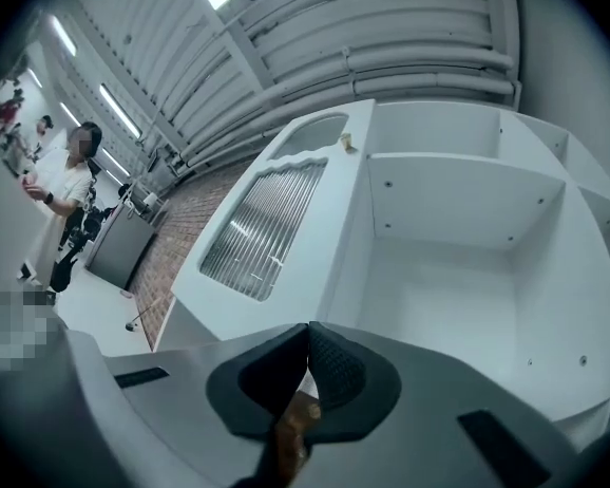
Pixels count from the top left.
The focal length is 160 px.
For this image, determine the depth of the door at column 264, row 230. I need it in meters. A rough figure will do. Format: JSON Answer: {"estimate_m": 0.23}
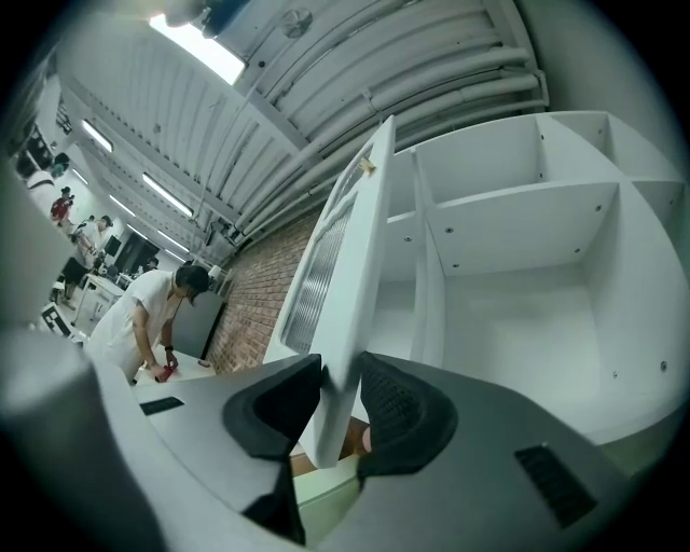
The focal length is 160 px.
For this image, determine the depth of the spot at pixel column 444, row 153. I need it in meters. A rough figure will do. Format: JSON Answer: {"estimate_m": 0.38}
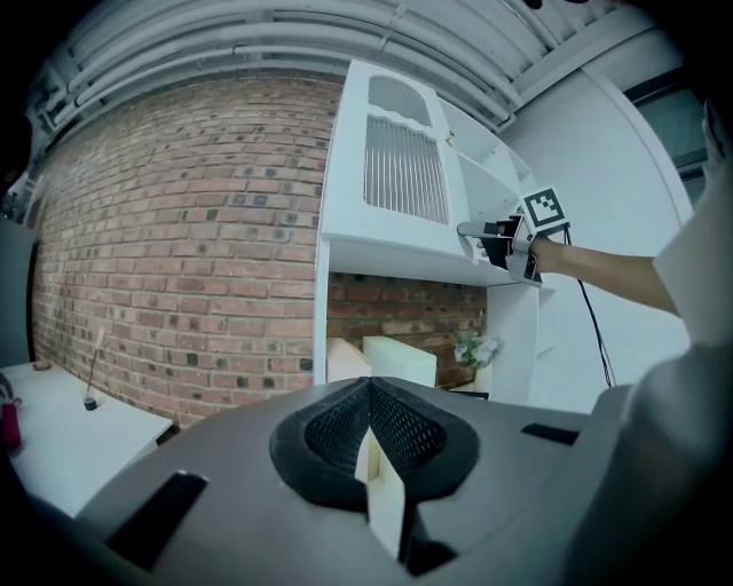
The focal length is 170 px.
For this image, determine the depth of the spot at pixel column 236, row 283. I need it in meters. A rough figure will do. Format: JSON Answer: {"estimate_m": 0.45}
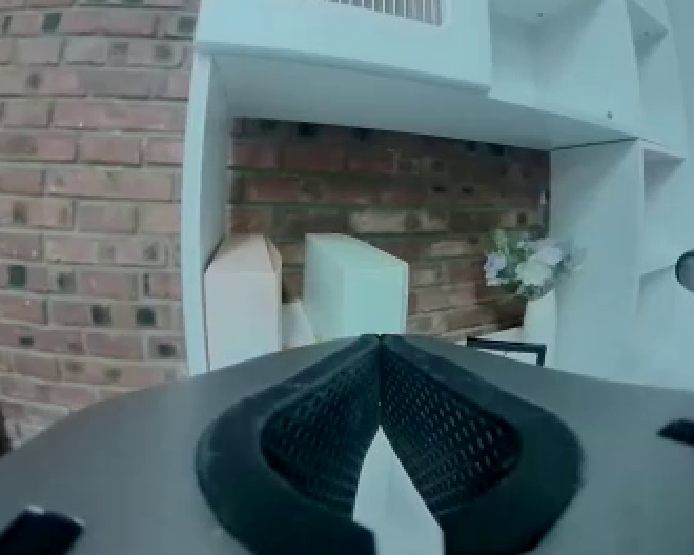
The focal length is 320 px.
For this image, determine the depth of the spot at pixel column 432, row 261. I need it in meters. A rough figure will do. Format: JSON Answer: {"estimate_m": 0.68}
